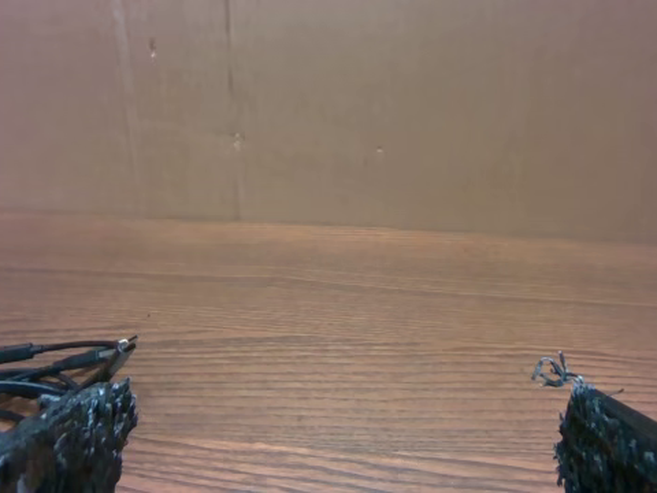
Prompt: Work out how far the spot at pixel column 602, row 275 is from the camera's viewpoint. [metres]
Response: Somewhere near 0.519 metres.

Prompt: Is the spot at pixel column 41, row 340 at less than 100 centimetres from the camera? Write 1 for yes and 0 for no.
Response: 1

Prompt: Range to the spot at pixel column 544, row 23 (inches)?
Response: Somewhere near 20.1 inches.

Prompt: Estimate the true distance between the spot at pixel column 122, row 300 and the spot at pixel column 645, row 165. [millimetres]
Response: I'd say 661 millimetres.

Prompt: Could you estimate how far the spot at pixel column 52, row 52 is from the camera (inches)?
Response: Maybe 22.7 inches.

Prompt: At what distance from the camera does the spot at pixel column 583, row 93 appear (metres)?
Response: Around 0.538 metres.

